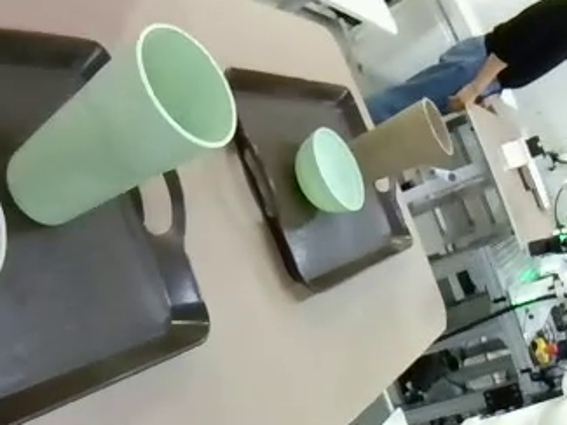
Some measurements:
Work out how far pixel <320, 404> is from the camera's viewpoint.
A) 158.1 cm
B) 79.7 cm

B

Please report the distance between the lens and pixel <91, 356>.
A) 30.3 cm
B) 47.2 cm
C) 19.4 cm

B

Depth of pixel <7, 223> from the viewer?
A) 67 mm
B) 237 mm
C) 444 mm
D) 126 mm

C

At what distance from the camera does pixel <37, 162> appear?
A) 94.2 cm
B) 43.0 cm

B

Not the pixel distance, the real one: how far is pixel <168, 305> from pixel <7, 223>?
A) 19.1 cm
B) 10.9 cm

A

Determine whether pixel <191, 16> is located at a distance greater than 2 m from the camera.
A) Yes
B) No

B

